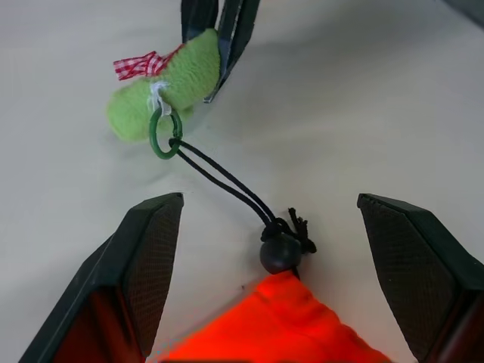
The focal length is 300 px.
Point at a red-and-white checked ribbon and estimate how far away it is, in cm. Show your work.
Location: (148, 66)
Edges: (148, 53), (153, 76)
Apparent size = sqrt((153 - 148)**2 + (76 - 53)**2) = 24 px
Actual size ~ 1.1 cm
Depth = focal length * actual size / apparent size = 300 * 1.1 / 24 = 13.8 cm
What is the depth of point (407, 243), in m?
0.074
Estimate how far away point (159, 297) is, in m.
0.080
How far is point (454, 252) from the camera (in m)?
0.064
